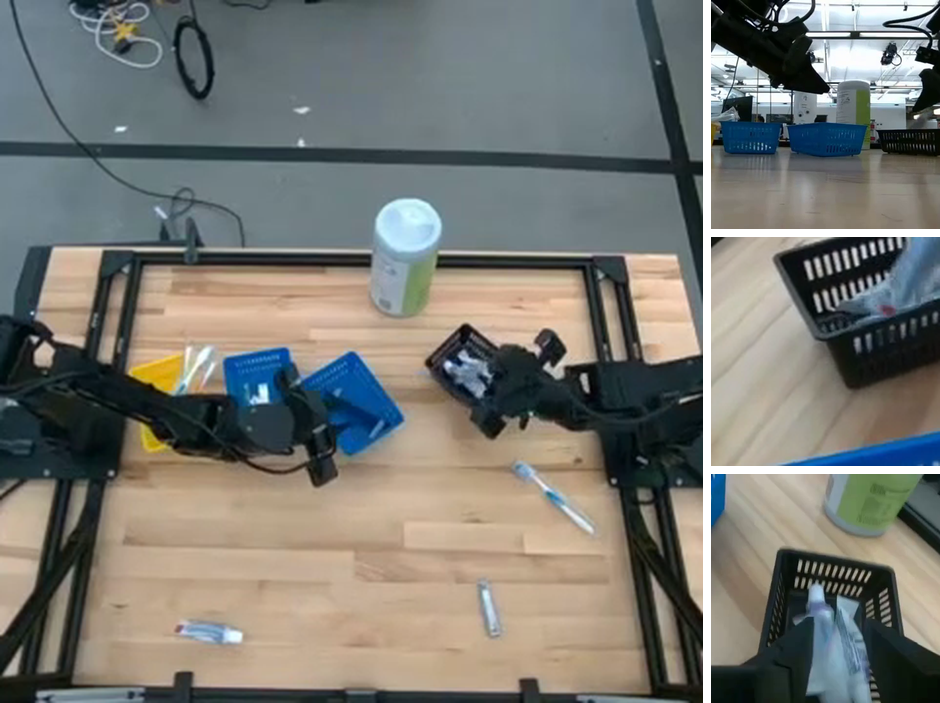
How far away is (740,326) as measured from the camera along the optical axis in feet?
1.33

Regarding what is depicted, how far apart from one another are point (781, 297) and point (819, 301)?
0.06 metres

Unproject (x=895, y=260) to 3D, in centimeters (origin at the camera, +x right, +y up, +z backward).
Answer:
(5.2, 6.7, -38.4)

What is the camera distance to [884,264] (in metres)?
0.38

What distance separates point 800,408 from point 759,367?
0.184 ft

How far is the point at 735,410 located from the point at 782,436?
4.2cm

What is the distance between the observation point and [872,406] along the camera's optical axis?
1.008 ft

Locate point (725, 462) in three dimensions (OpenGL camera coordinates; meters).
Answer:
(-0.055, -0.063, -0.294)

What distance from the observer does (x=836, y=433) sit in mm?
296

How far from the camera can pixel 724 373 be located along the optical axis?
0.36 m

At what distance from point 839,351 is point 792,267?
95 millimetres

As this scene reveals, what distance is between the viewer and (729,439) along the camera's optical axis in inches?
12.12

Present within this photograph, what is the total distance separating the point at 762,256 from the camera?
49.2cm

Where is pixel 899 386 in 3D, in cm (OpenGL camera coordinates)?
(4.7, -2.2, -31.7)

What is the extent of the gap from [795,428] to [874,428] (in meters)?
0.05

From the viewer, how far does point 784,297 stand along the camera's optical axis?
42.8cm

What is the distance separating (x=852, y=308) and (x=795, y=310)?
73 mm

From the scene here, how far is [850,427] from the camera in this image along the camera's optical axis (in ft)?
0.97
